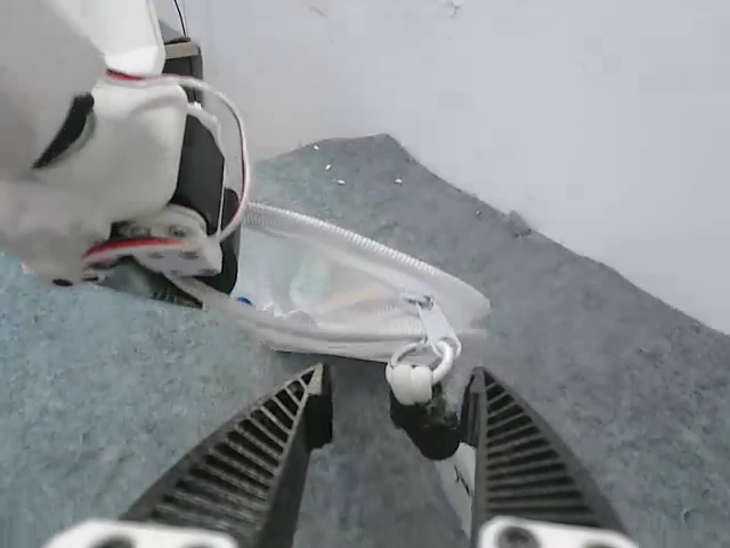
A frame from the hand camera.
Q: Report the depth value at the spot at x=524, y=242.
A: approximately 48.2 cm
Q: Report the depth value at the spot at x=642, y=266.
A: approximately 43.5 cm
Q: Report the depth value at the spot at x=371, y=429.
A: approximately 31.7 cm
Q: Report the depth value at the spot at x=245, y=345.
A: approximately 36.5 cm
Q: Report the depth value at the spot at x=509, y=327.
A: approximately 39.4 cm
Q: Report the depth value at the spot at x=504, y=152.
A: approximately 51.6 cm
